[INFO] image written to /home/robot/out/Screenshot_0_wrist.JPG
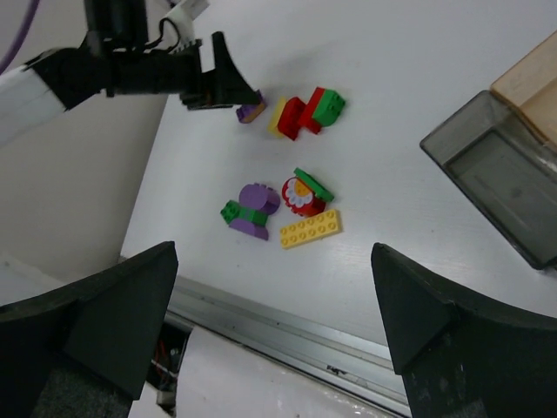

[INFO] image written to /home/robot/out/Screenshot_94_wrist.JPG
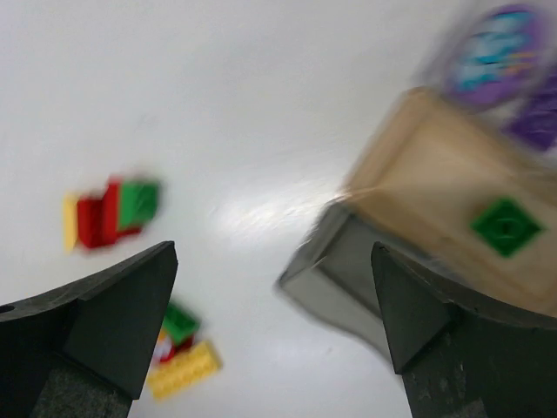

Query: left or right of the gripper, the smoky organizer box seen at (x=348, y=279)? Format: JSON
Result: {"result": "right"}
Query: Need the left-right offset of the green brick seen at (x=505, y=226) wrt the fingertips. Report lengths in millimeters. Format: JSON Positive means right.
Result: {"right_mm": 155}
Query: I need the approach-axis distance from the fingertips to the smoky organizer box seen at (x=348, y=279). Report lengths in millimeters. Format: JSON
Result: {"result_mm": 56}
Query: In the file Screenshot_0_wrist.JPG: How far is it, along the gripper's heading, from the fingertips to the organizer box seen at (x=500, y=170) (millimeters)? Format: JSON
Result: {"result_mm": 179}
